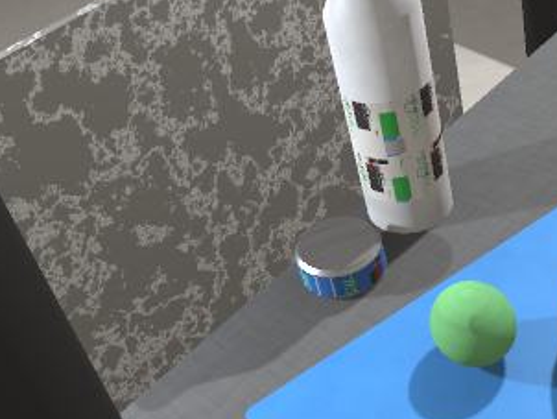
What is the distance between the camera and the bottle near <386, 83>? 67.9cm
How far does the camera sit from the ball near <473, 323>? 59.9cm
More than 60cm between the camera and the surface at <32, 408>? no
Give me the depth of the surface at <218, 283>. 120.1cm
